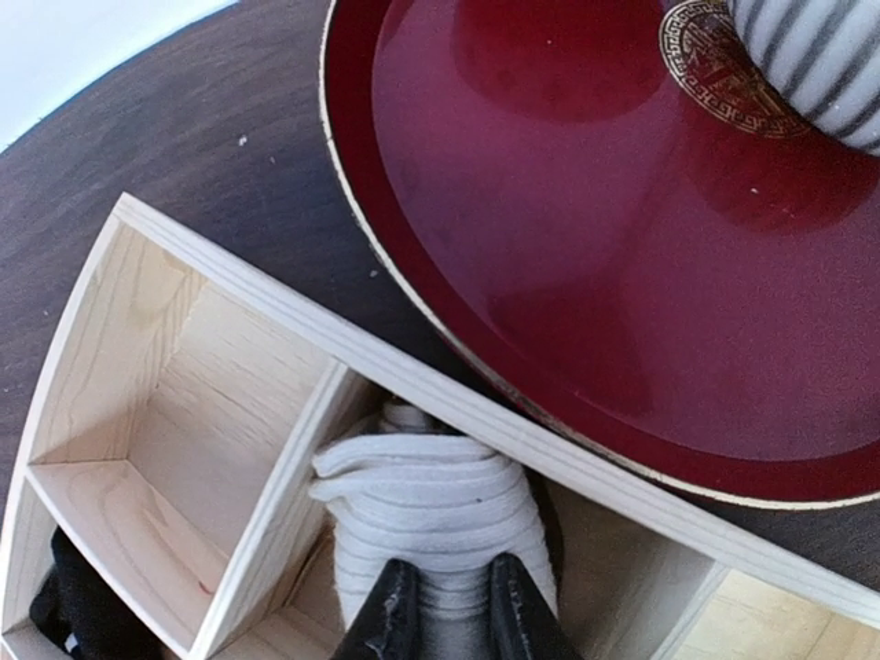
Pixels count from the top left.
Input: Tool tip moves 11 cm along its heading. Still short of the striped bowl at (811, 55) afterwards?
Output: nope
Input: What lateral correction lines the TCP up with the dark red plate at (619, 248)? Answer in centimetres.
Output: 4.9 cm right
Input: How much more must the gripper move forward for its fingers to be level with the dark red plate at (619, 248)? Answer in centimetres.
Output: 6.4 cm
Input: From the tips of the fingers, how far is it to the white rolled sock at (433, 495)? Answer in centimetres.
Output: 2.9 cm
Input: Would you need to slide right to line up with the striped bowl at (811, 55)?
Output: yep
Input: From the hand camera, give the striped bowl at (811, 55)'s vertical offset from the gripper centerline. Answer in centimetres.
Output: 12.2 cm up
